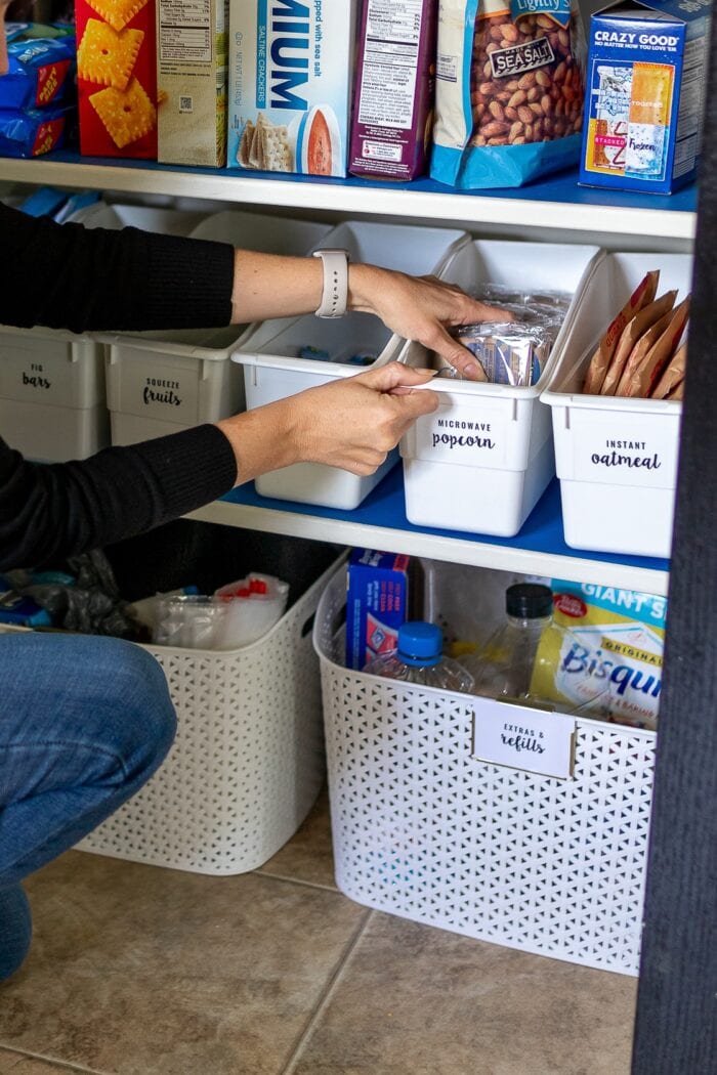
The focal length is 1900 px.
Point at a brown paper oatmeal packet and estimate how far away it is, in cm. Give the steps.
Position in the image: (616, 330)
Edges: (584, 391), (656, 269)
Size in pixels = sqrt((656 - 584)^2 + (391 - 269)^2) = 142 px
True size: about 12.0 cm
Distance = focal length * true size / size in pixels = 1900 * 12.0 / 142 = 160.6 cm
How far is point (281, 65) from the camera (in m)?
1.626
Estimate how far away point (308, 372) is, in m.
1.636
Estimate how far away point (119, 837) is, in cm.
191.0
